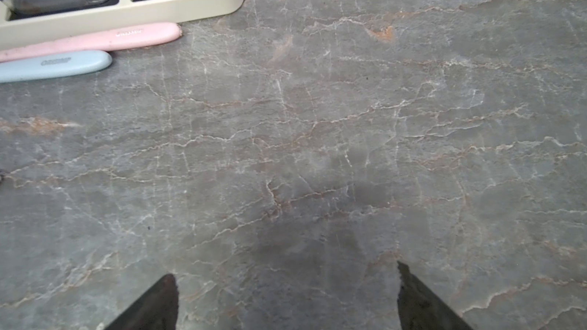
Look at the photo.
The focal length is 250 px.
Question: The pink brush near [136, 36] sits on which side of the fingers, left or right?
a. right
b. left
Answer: b. left

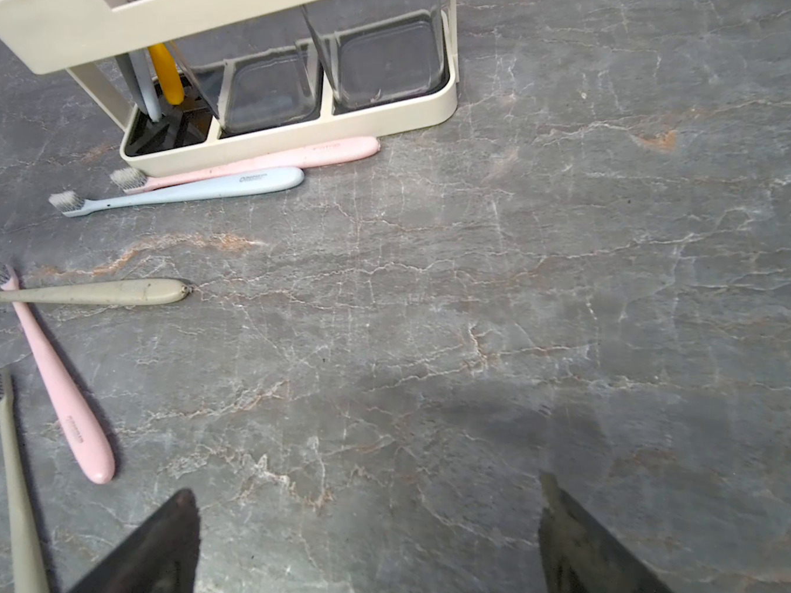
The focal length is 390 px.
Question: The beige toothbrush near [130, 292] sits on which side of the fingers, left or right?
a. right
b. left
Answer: b. left

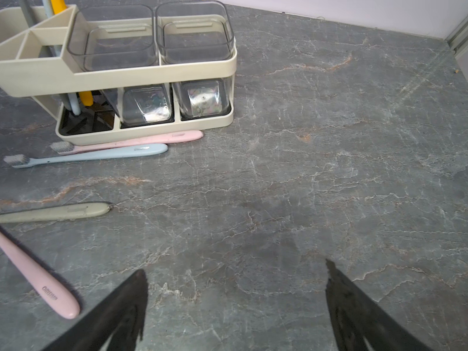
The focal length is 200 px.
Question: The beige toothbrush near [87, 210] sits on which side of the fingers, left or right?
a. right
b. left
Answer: b. left

